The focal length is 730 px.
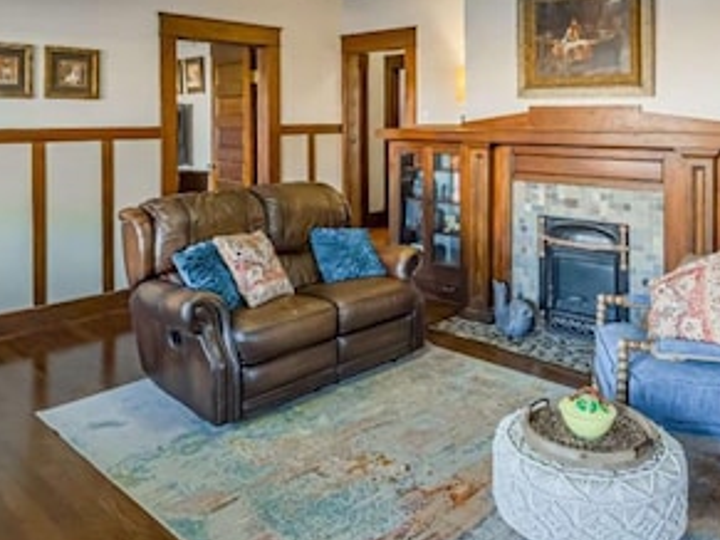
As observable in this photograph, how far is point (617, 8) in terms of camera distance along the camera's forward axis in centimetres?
432

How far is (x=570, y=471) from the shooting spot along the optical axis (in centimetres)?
212

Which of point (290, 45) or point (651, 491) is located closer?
point (651, 491)

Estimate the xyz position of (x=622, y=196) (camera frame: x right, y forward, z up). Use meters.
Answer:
(1.67, 4.47, 0.47)

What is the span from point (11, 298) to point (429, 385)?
3022 mm

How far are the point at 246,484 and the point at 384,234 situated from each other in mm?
5281

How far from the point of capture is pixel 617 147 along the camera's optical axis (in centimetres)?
437

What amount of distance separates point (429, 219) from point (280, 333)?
90.9 inches

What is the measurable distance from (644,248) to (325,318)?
2046 mm

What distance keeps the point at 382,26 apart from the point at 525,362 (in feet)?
12.0

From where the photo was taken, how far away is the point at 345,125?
7180 millimetres

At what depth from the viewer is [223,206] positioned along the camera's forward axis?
427cm

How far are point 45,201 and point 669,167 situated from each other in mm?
4225

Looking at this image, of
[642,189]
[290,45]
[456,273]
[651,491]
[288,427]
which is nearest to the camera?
[651,491]

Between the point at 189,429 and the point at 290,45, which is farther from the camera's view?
the point at 290,45

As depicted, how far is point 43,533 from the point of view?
2817mm

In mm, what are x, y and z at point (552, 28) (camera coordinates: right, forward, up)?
(1319, 4685, 1647)

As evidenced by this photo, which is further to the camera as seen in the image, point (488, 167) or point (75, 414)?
point (488, 167)

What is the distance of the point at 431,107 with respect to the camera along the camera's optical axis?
6264 mm

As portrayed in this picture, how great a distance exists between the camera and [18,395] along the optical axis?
414 centimetres

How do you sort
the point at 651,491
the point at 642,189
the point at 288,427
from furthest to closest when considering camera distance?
1. the point at 642,189
2. the point at 288,427
3. the point at 651,491

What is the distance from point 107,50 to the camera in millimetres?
5468

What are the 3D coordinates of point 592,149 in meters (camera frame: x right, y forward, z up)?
(1.50, 4.50, 0.78)
